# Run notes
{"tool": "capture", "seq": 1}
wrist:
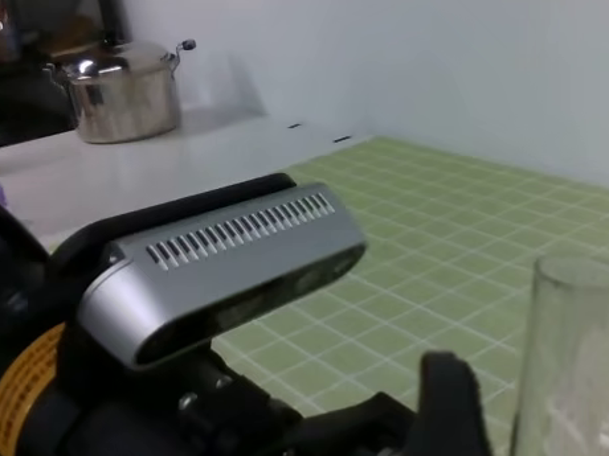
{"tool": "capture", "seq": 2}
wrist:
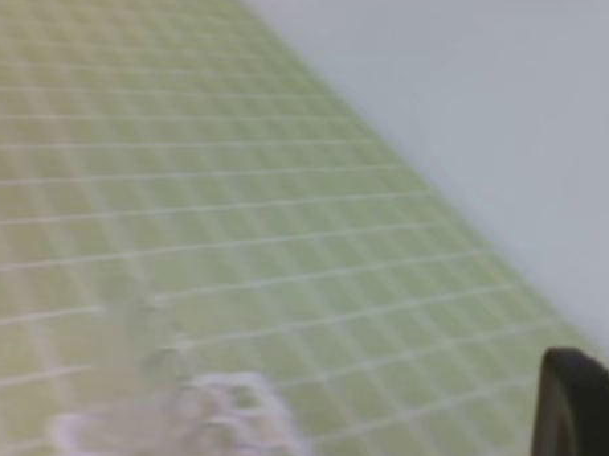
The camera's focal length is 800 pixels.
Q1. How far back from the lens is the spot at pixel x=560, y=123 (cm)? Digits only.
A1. 68

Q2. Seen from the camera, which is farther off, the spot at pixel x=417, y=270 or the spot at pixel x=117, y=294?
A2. spot at pixel x=417, y=270

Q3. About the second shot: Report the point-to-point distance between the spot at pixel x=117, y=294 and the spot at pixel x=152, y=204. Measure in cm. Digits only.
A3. 12

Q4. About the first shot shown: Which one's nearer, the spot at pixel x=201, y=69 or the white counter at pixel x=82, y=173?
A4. white counter at pixel x=82, y=173

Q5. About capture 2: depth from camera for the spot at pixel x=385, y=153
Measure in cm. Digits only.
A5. 84

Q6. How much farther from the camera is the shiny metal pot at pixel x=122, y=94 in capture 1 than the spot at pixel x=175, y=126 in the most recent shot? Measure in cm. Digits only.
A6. 75

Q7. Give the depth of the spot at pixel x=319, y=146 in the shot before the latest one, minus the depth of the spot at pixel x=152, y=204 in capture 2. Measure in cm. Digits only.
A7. 69

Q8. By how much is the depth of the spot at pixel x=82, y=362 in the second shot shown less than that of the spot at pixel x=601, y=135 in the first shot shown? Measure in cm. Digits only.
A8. 45

